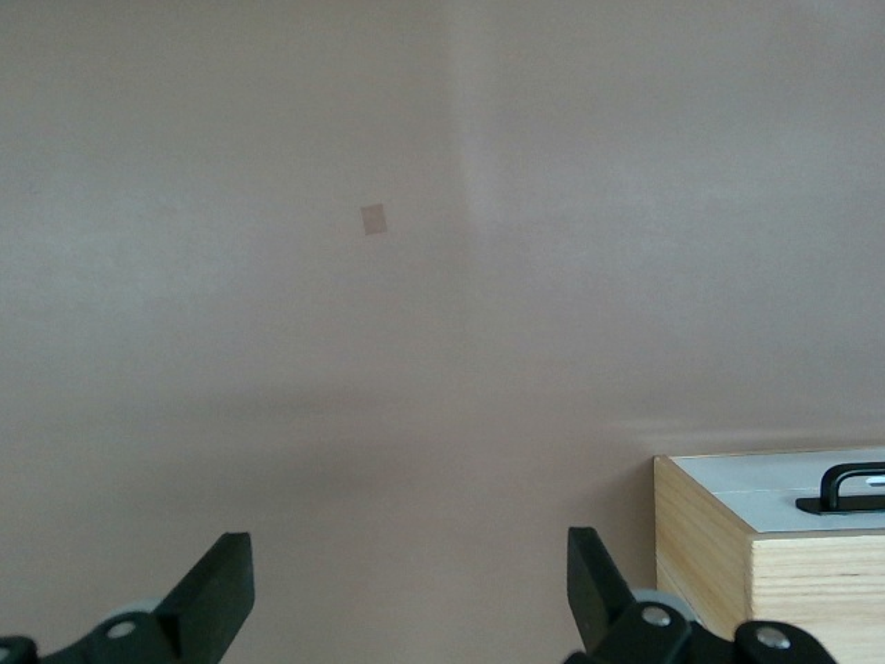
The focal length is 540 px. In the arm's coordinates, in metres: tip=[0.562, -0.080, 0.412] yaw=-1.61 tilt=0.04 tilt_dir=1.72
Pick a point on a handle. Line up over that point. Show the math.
Handle: at (831, 504)
Going straight down, the gripper lands at: (453, 358)
Gap right in the picture ≈ 0.298 m
Gap up in the picture ≈ -0.098 m
Picture right, in the arm's axes = (cos(yaw), sin(yaw)) = (cos(-1.61), sin(-1.61)) = (-0.039, -0.999)
Picture up, in the arm's axes = (-sin(yaw), cos(yaw)) = (0.999, -0.039)
Move = gap right · picture right + gap up · picture up = 0.298 · (-0.039, -0.999) + (-0.098) · (0.999, -0.039) = (-0.110, -0.294) m
New position = tip + move = (0.562, -0.080) + (-0.110, -0.294) = (0.452, -0.374) m
Distance to move = √((-0.110)² + (-0.294)²) = 0.314 m
Lined up before the move (within 0.02 m)? 0.314 ≥ 0.02, so no
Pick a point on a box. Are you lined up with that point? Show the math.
Box: at (741, 554)
Going straight down, the gripper lands at: (453, 358)
Gap right in the picture ≈ 0.216 m
Gap up in the picture ≈ -0.125 m
Picture right, in the arm's axes = (cos(yaw), sin(yaw)) = (cos(-1.61), sin(-1.61)) = (-0.039, -0.999)
Picture up, in the arm's axes = (-sin(yaw), cos(yaw)) = (0.999, -0.039)
Move = gap right · picture right + gap up · picture up = 0.216 · (-0.039, -0.999) + (-0.125) · (0.999, -0.039) = (-0.133, -0.211) m
New position = tip + move = (0.562, -0.080) + (-0.133, -0.211) = (0.429, -0.291) m
Distance to move = √((-0.133)² + (-0.211)²) = 0.249 m
Lined up (within 0.02 m)? 0.249 ≥ 0.02, so no
